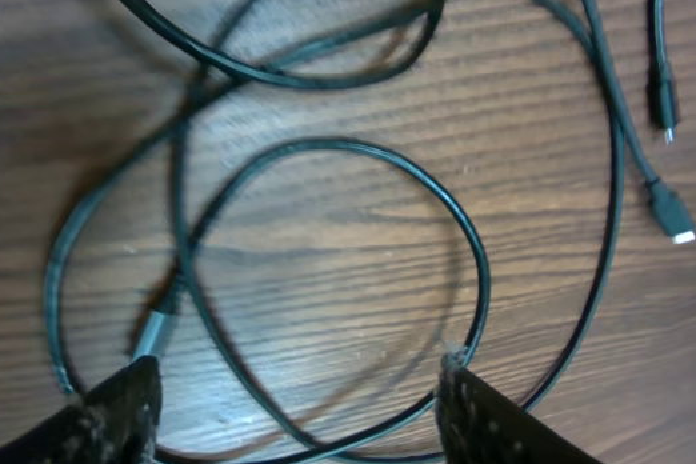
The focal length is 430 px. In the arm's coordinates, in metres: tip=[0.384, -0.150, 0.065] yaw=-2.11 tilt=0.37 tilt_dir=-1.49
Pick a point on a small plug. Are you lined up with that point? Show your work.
Small plug: at (672, 216)
Going straight down, the gripper lands at: (243, 273)
Offset right in the image ≈ 0.222 m
Offset up in the image ≈ 0.011 m
Image right, in the arm's axes = (cos(yaw), sin(yaw)) = (cos(-2.11), sin(-2.11)) = (-0.513, -0.858)
Image up, in the arm's axes = (-sin(yaw), cos(yaw)) = (0.858, -0.513)
Move = offset right × image right + offset up × image up = 0.222 × (-0.513, -0.858) + 0.011 × (0.858, -0.513) = (-0.104, -0.196) m
Goal = tip + move = (0.384, -0.150) + (-0.104, -0.196) = (0.280, -0.346) m
Distance to move = √((-0.104)² + (-0.196)²) = 0.222 m
Lined up (within 0.02 m)? 0.222 ≥ 0.02, so no
